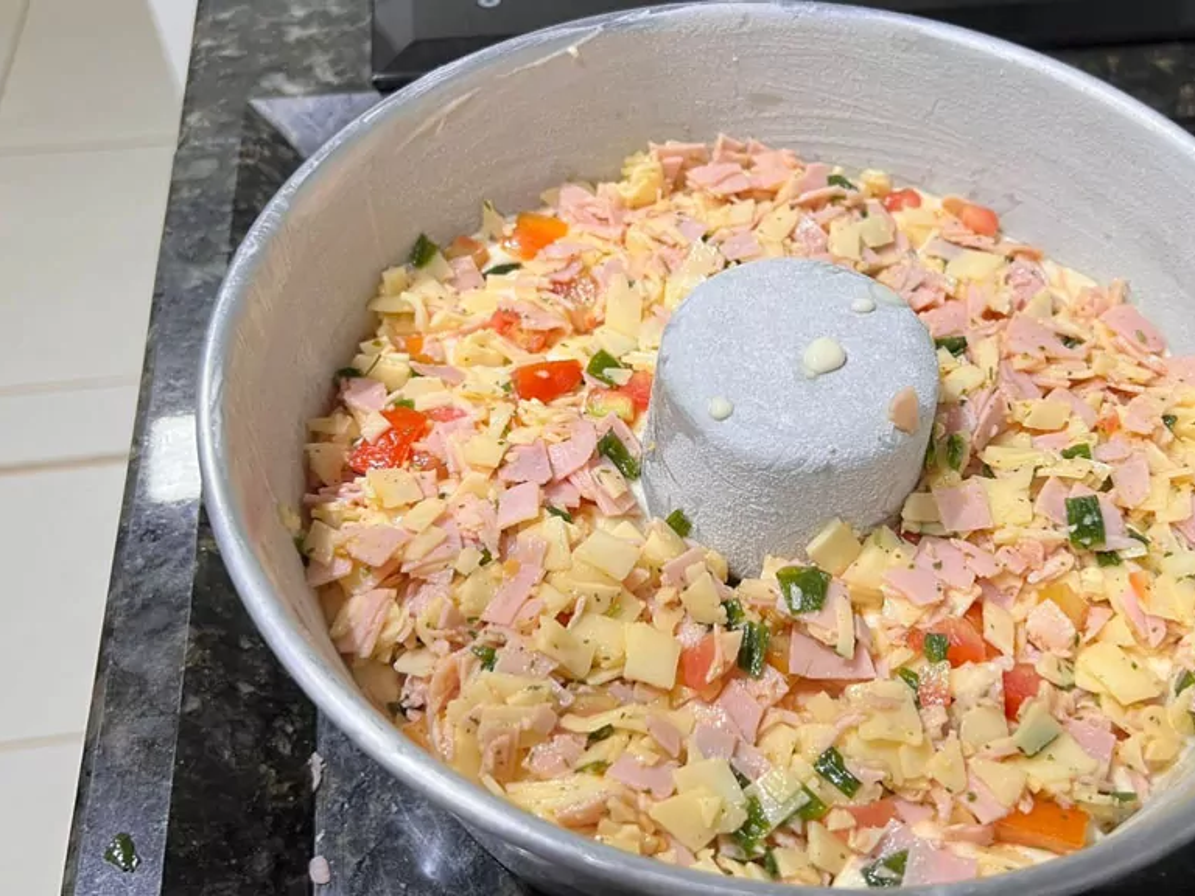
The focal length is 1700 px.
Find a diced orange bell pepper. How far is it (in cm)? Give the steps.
Pixel: (1046, 828)
Edges: (996, 828), (1089, 828)
Size in pixels = 1089 − 996 = 93 px
Actual size ≈ 2.0 cm
Distance = focal length × actual size ÷ size in pixels = 1700 × 2.0 ÷ 93 = 36.6 cm
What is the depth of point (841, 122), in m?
0.480
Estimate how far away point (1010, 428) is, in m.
0.429
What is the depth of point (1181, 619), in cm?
39.5
